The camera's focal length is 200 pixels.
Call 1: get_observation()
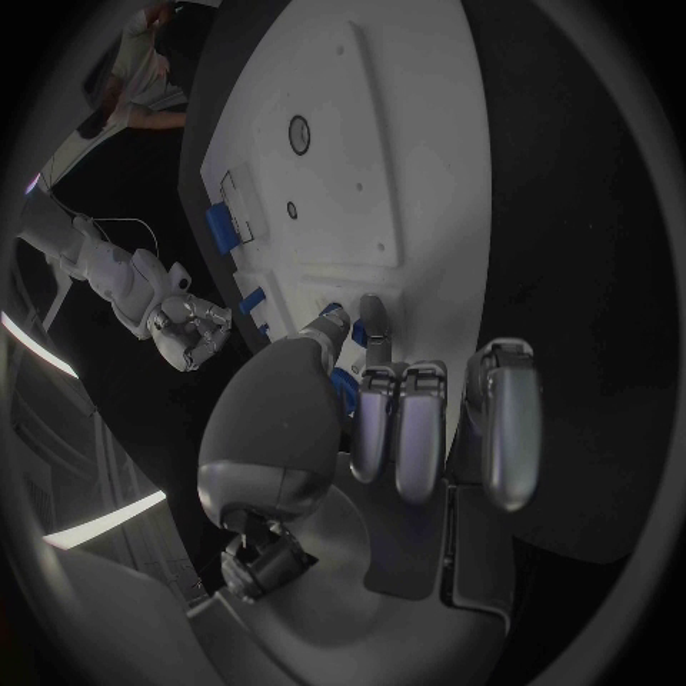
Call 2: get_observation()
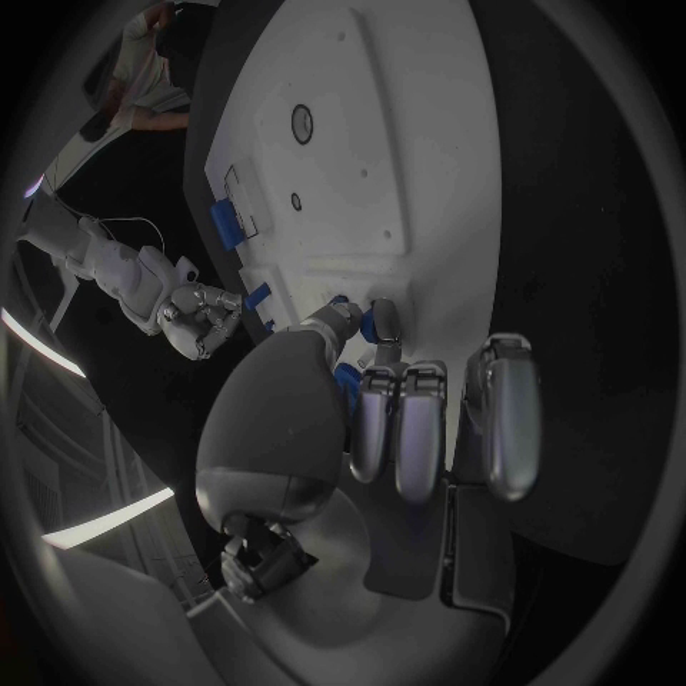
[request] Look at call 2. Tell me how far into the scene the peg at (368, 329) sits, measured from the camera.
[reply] roughly 132 millimetres
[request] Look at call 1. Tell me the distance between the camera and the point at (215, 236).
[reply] roughly 221 millimetres
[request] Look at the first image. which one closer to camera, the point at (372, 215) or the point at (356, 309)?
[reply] the point at (372, 215)
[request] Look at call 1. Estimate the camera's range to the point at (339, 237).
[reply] roughly 125 millimetres
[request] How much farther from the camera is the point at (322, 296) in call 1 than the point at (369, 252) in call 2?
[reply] 55 millimetres
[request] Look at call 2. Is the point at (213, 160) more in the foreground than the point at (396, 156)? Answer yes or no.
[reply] no
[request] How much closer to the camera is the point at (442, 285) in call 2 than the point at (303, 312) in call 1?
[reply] 125 millimetres
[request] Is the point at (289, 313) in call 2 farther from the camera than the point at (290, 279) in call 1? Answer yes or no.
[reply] yes
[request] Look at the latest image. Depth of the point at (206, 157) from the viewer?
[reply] roughly 222 millimetres
